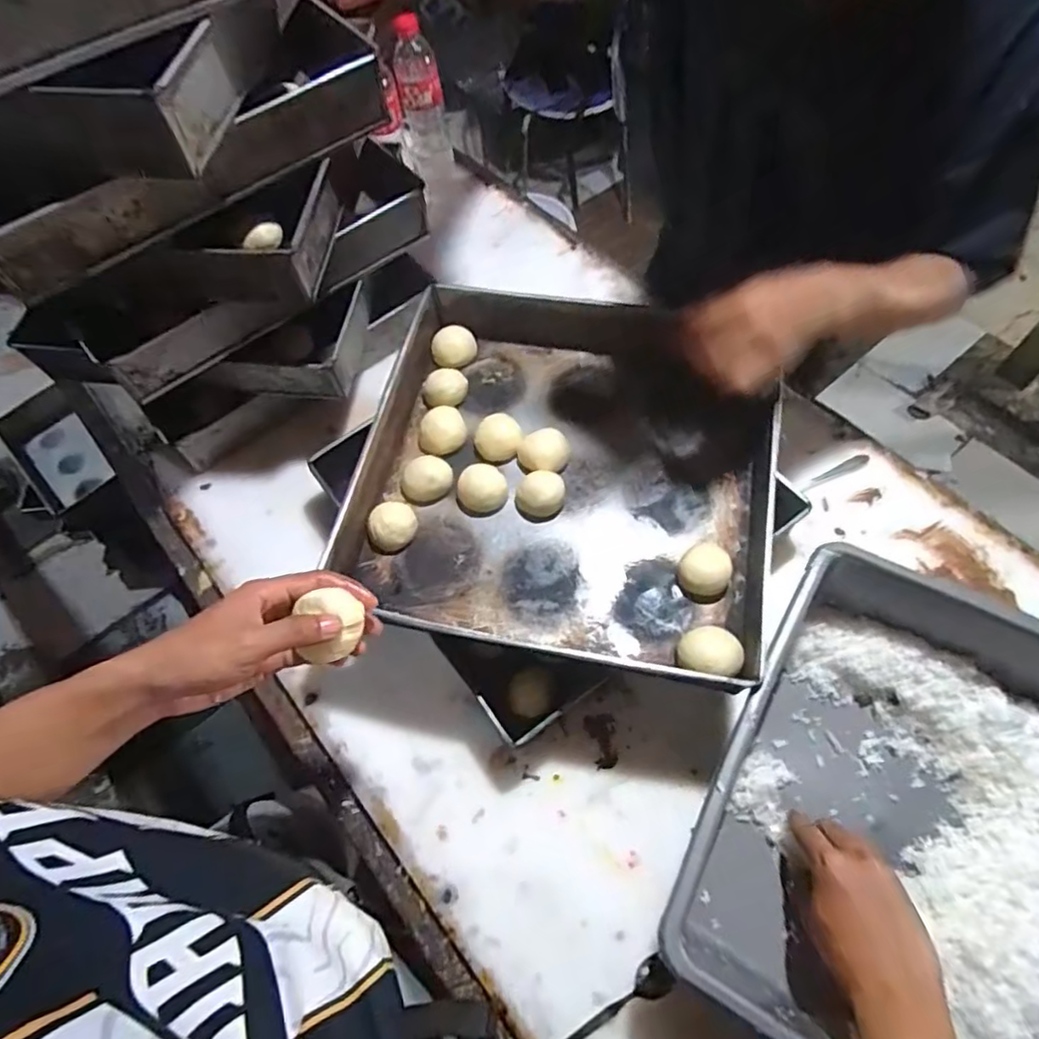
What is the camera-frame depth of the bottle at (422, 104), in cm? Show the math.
Edge pixels: (406, 11), (432, 175)
Actual span parallel to the image plane ≈ 25.2 cm
Span in the image = √((432 - 406)² + (175 - 11)²) = 166 px
Focal length ≈ 620 px
Depth = focal length × actual span / span in the image = 620 × 25.2 / 166 = 94.1 cm
